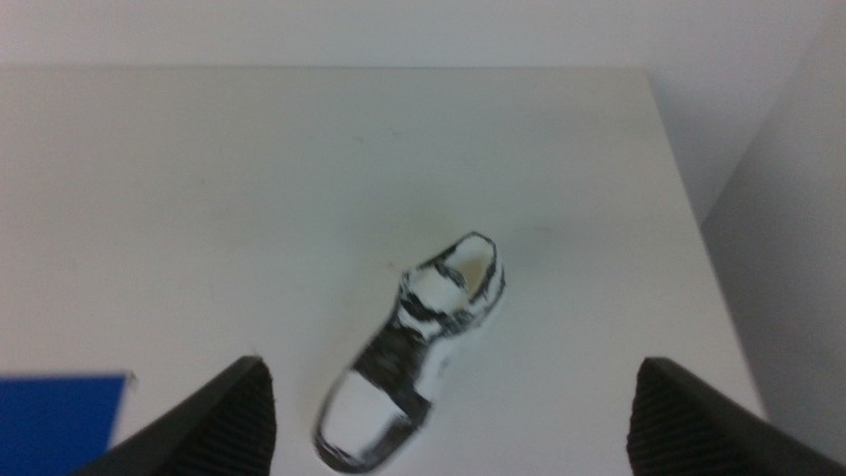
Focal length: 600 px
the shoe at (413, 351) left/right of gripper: left
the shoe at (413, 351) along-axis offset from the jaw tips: 7.7 in
